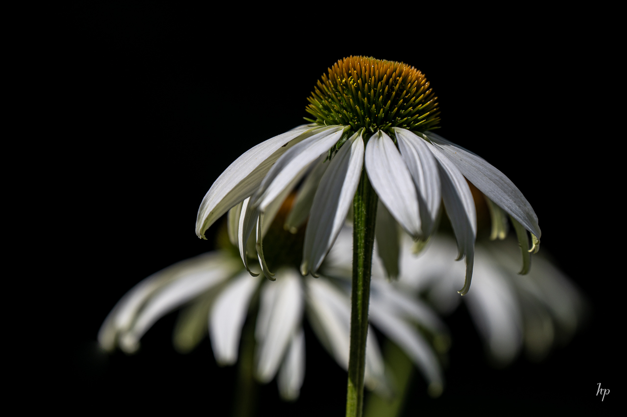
> how long the spiky disc floret at x=373, y=96 in real life
That's around 3.0 cm.
> Based on this photo, what's the distance between the spiky disc floret at x=373, y=96 and the flower head at x=392, y=164?
approx 2.9 cm
> Between the spiky disc floret at x=373, y=96 and the flower head at x=392, y=164, which is nearer the lens?
The flower head, it seems.
